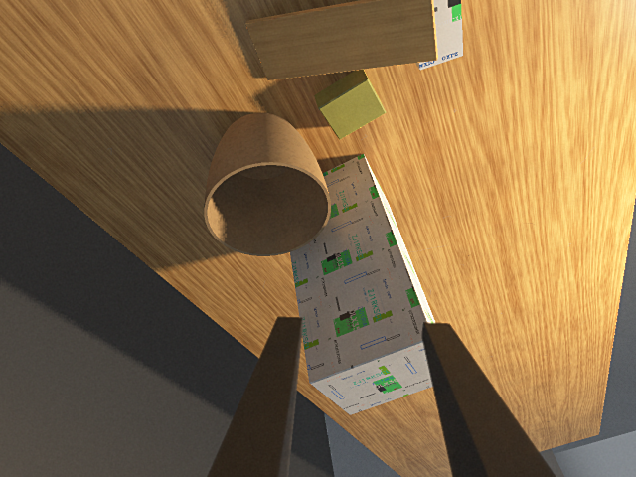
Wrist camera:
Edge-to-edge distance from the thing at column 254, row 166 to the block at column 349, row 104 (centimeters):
2
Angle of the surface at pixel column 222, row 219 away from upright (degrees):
4
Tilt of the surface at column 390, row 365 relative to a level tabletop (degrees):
0
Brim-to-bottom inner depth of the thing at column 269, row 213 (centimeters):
8
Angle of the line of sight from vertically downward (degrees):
47
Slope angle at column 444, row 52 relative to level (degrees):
0
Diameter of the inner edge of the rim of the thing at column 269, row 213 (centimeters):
9
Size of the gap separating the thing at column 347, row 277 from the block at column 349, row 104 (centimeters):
4
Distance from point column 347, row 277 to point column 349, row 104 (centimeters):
13
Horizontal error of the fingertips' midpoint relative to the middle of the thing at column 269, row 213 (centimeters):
12
